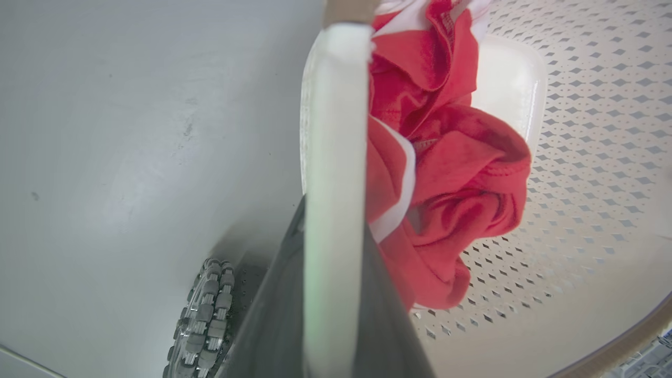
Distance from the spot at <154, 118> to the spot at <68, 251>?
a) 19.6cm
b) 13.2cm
a) 19.6cm
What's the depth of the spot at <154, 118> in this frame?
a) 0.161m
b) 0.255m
b) 0.255m
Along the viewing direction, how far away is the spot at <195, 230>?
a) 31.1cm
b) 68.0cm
a) 31.1cm
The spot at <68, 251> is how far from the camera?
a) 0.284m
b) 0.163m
a) 0.284m
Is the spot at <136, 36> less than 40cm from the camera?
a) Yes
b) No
a) Yes
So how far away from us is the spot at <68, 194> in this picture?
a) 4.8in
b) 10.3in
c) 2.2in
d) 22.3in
b) 10.3in
